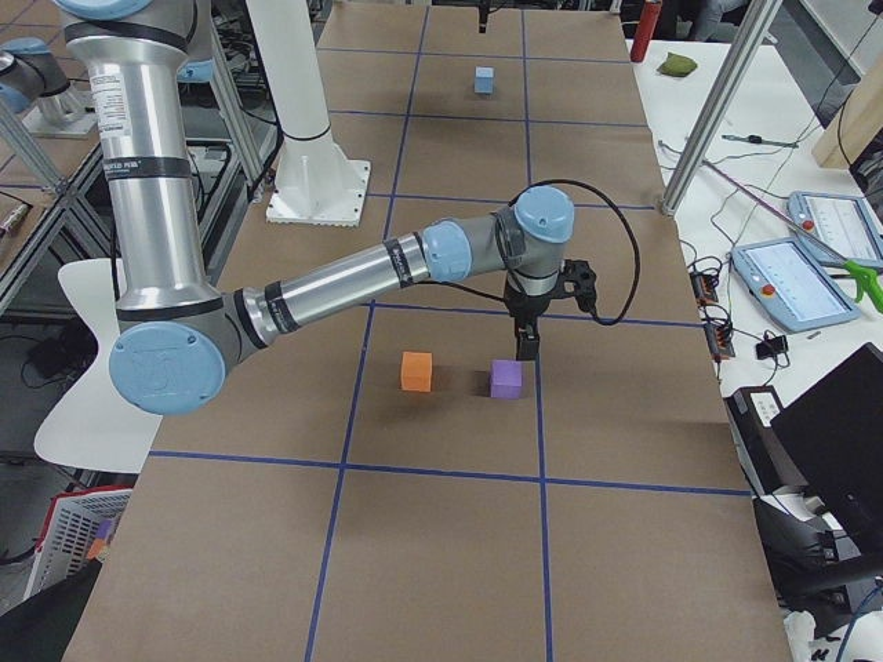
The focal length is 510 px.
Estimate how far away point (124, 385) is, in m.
0.568
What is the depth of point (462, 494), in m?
0.989
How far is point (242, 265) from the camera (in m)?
1.321
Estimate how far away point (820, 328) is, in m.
1.316
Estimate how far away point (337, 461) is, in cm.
102.8
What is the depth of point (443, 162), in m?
1.569
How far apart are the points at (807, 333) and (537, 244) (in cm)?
107.4
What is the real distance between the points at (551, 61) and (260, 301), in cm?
166.0
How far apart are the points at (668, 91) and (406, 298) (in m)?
1.473
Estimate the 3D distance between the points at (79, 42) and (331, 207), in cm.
92.4
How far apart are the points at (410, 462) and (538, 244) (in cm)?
56.8
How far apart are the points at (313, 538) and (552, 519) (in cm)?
44.7
